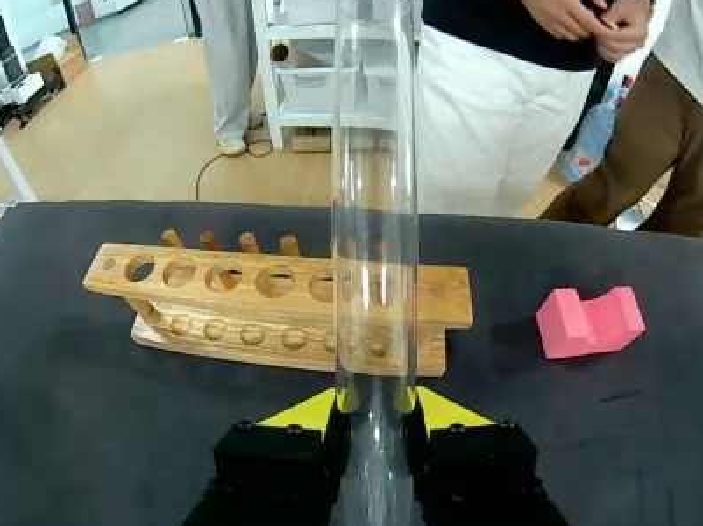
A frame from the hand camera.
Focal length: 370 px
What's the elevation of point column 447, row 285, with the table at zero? 8.5 centimeters
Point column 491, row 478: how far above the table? 16.7 centimeters
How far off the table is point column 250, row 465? 16.7 centimeters
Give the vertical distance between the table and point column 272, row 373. 0.0 centimeters
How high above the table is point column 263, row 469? 16.6 centimeters
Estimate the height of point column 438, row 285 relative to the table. 8.5 centimeters
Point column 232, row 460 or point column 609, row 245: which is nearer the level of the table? point column 609, row 245
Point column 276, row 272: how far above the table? 7.9 centimeters
